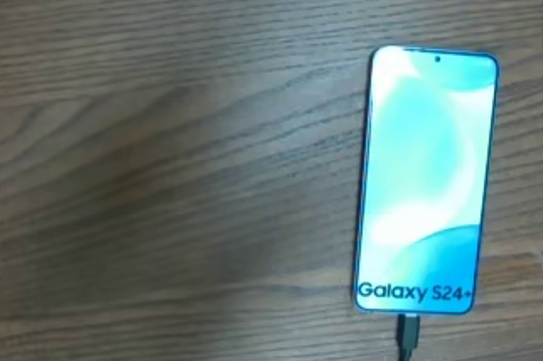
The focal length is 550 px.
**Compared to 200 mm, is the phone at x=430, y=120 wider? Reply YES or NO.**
NO

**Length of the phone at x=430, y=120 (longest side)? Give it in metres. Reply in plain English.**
From one end to the other, the phone at x=430, y=120 is roughly 0.158 m.

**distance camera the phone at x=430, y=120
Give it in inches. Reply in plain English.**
The camera sees the phone at x=430, y=120 at a depth of 12.7 in.

